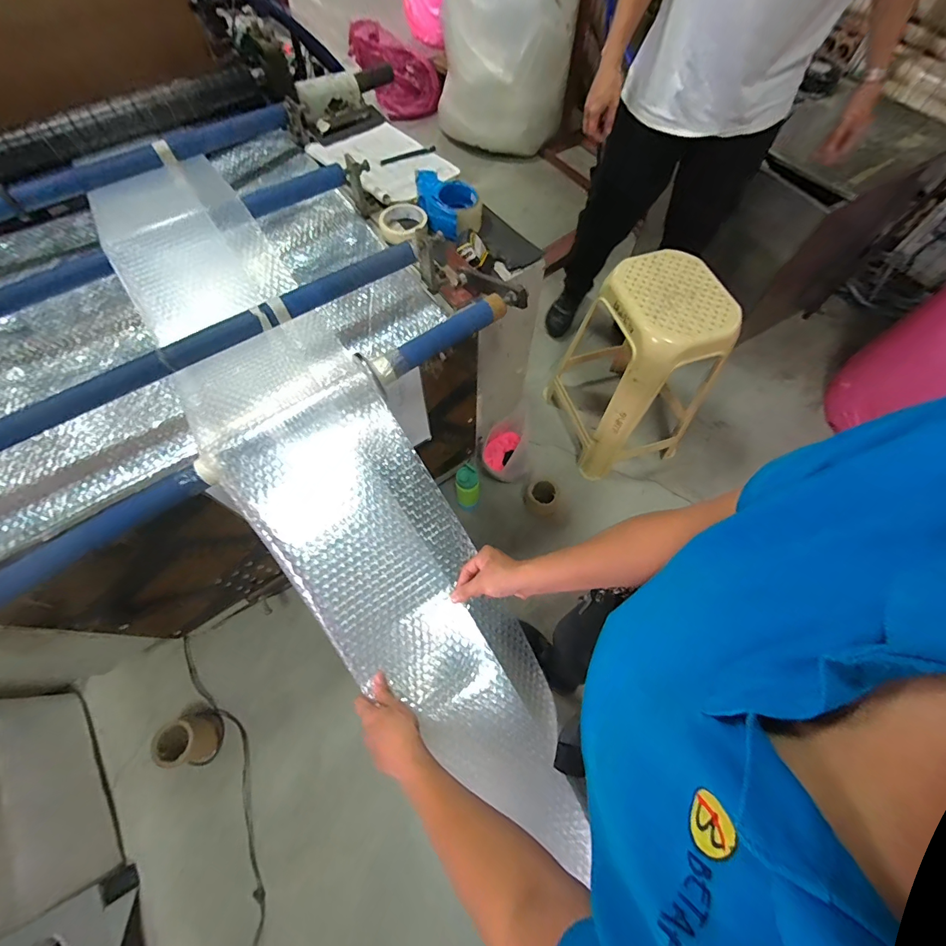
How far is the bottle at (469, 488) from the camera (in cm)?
129.6
